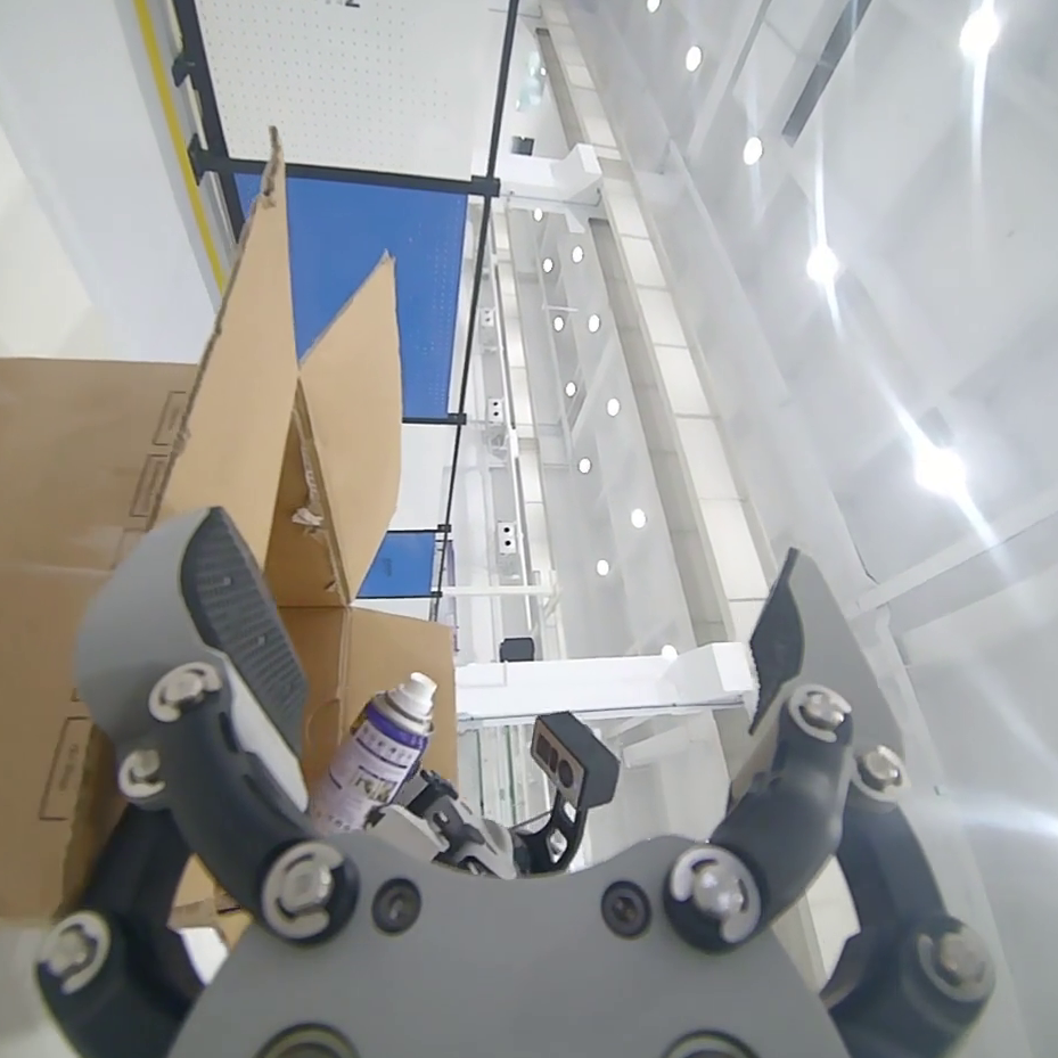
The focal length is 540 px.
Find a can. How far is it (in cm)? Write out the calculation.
Pixel: (386, 743)
Endpoints: (348, 737), (408, 774)
Size in the image = √((408 − 348)² + (774 − 737)²) = 70 px
Actual size ≈ 4.1 cm
Depth = focal length × actual size ÷ size in the image = 540 × 4.1 ÷ 70 = 31.6 cm
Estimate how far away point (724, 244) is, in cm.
562.5
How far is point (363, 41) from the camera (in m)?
1.765
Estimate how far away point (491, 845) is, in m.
0.346
